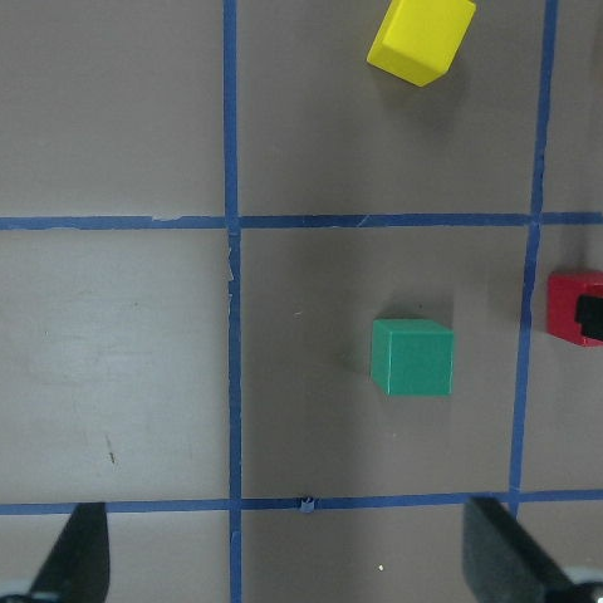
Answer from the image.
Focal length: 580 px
How far is the red block located at 565,285 from where the picture was taken? Reply in plain English.
The image puts the red block located at 565,285 at a depth of 45.0 centimetres.
how far forward along the gripper's axis is the yellow block located at 421,34 relative to the finger tips
Reply in plain English.
The gripper's remaining advance to be level with the yellow block located at 421,34 is 25.1 centimetres.
How far do the fingertips need to slide left or right to match up with the yellow block located at 421,34? Reply in plain English.
The off-center distance of the yellow block located at 421,34 from the gripper centerline is 11.2 centimetres to the right.
In the left-right direction, how far is the red block located at 565,285 from the fingers? Reply in plain English.
The off-center distance of the red block located at 565,285 from the gripper centerline is 24.3 centimetres to the right.
From the wrist camera's point of view, how high or low is the red block located at 565,285 relative to the gripper's aim? Reply in plain English.
The up/down offset of the red block located at 565,285 from the tool axis, in the gripper frame, is 4.0 centimetres up.
